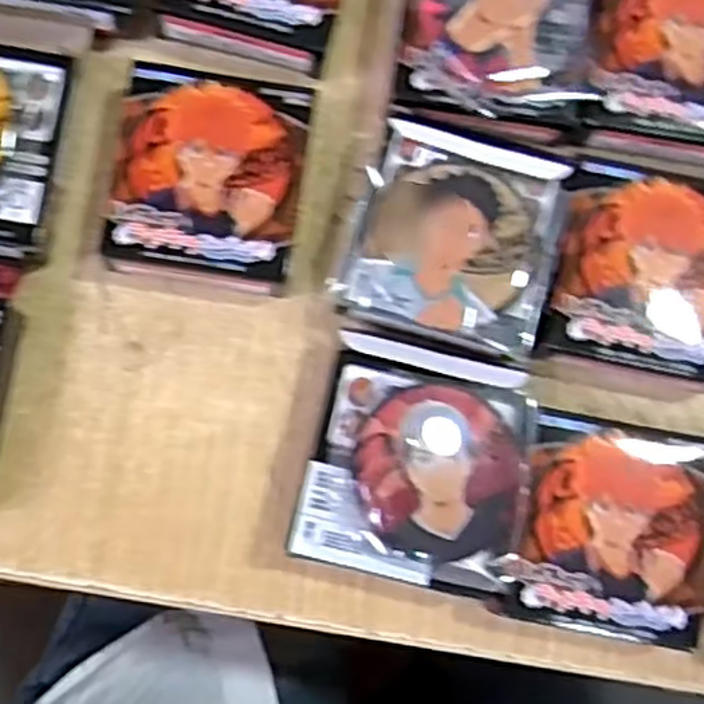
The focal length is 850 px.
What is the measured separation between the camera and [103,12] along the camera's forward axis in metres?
0.301

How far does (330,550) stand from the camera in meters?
0.272

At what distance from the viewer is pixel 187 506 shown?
0.954ft

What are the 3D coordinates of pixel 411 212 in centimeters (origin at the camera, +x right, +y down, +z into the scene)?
(1.9, -4.6, 28.6)

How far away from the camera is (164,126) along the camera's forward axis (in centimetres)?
29.1

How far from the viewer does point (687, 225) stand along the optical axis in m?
0.305

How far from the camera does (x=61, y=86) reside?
29.0cm

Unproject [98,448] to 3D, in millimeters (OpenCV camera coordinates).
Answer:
(-88, 34, 289)

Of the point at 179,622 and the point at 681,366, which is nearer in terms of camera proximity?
the point at 681,366

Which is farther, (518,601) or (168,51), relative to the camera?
(168,51)

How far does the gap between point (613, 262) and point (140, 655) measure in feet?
0.957

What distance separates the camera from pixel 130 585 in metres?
0.283

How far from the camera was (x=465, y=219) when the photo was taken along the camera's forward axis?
0.937ft

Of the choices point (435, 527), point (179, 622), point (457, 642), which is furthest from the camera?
point (179, 622)

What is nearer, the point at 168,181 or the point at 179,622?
the point at 168,181

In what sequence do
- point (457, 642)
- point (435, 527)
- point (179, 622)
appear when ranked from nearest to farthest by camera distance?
point (435, 527)
point (457, 642)
point (179, 622)

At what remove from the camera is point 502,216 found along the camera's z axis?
0.288 m

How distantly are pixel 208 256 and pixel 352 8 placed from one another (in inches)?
4.65

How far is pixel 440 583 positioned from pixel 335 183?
14.8cm

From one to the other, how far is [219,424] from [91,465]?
47 millimetres

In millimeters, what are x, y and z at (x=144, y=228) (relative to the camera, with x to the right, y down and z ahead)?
(-70, -41, 284)

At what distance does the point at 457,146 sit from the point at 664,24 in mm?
88
